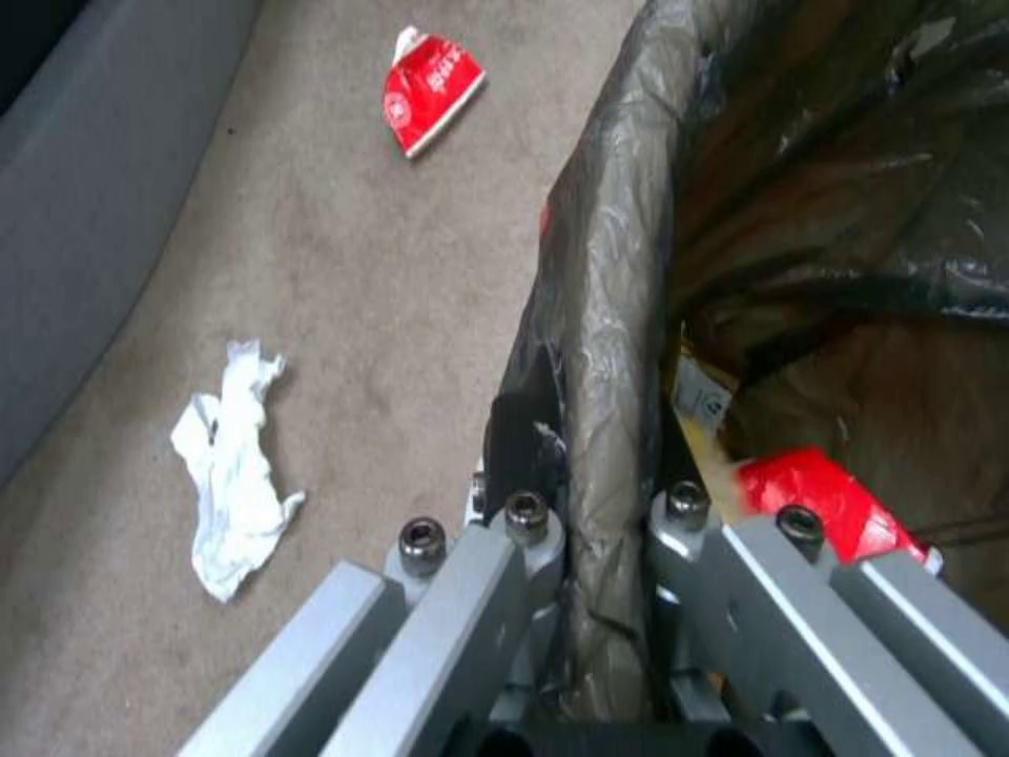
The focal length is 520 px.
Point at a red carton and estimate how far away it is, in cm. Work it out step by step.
Position in the image: (430, 87)
Endpoints: (386, 122), (456, 43)
Size in pixels = √((456 - 386)² + (122 - 43)²) = 106 px
Physical size ≈ 15.4 cm
Depth = focal length · physical size / size in pixels = 520 · 15.4 / 106 = 75.5 cm
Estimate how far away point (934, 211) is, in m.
0.21
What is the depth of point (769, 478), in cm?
27.7
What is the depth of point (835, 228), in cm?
22.8
